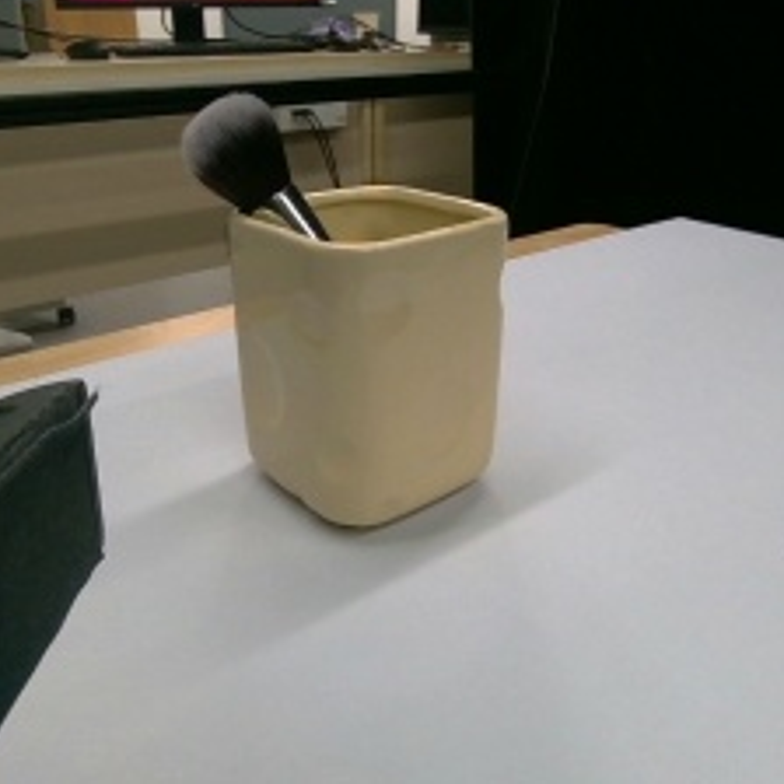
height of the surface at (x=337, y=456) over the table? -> ~3.6 cm
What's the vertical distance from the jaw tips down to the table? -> ~11.8 cm
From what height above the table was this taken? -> ~17.1 cm
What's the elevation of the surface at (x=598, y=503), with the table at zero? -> ~0.0 cm
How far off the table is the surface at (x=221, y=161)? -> ~13.1 cm
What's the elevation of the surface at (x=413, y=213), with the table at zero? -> ~10.3 cm
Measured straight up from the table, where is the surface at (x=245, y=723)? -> ~0.0 cm
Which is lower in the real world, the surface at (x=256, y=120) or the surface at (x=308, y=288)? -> The surface at (x=308, y=288)
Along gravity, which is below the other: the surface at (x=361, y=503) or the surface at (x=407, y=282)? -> The surface at (x=361, y=503)
